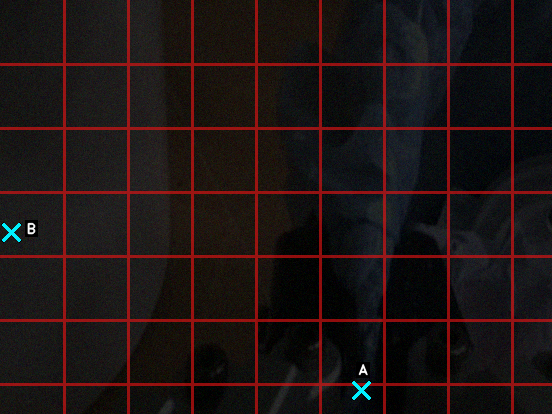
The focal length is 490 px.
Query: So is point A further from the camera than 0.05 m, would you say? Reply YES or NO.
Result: YES
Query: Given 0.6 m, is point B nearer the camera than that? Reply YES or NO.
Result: YES
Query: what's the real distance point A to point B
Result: Roughly 0.230 m
